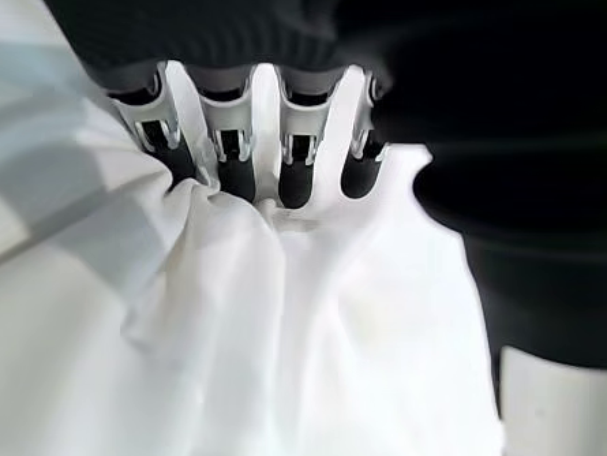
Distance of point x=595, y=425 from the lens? Point x=595, y=425 sits about 62 mm away.
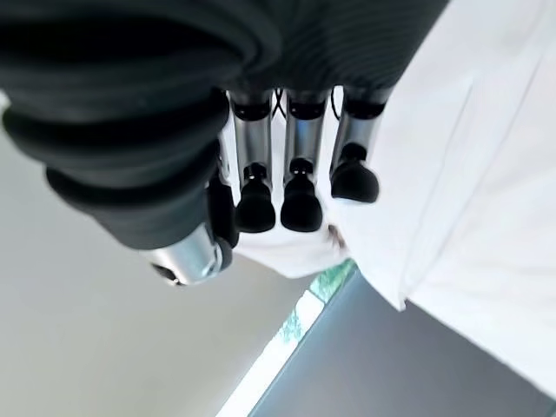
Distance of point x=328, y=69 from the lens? Point x=328, y=69 sits about 70 mm away.
